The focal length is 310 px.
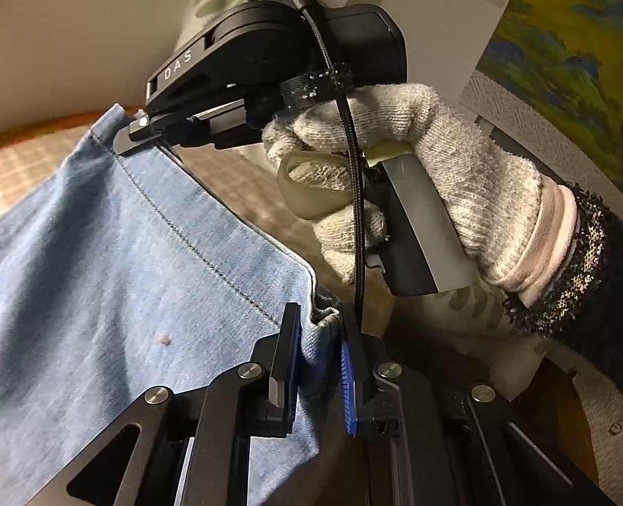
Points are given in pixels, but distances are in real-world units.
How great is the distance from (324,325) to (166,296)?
94 mm

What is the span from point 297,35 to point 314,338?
0.113 m

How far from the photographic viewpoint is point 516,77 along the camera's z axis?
0.940 m

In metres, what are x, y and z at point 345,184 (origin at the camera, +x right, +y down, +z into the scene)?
(0.015, -0.029, 0.129)

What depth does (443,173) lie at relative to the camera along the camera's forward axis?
0.118 meters

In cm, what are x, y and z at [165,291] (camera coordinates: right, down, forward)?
(-7.8, 2.1, 15.0)

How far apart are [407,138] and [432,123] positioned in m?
0.013

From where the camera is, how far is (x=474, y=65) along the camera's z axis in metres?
1.022

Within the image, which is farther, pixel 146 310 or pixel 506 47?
pixel 506 47

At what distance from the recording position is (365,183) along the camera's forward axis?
0.429 ft

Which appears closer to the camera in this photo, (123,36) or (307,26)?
(307,26)

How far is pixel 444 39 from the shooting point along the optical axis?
1006 mm

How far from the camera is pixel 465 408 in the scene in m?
0.062

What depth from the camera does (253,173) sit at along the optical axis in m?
0.452

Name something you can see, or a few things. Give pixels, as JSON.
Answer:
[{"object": "painting", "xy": [613, 52]}]

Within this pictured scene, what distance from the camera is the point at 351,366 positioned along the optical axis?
0.268ft

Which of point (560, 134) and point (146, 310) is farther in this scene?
point (560, 134)

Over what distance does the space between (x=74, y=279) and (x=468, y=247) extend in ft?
0.725
